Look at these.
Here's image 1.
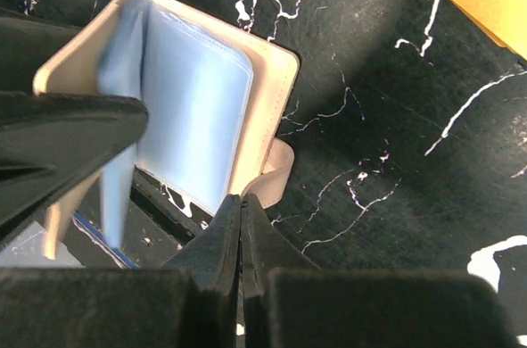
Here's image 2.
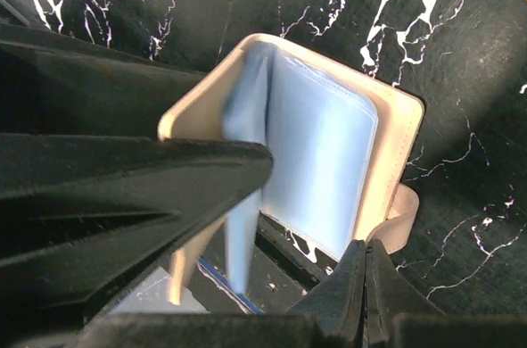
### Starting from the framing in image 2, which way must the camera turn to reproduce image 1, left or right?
right

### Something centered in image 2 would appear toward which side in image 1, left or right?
left

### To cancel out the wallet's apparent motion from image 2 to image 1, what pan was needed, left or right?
left

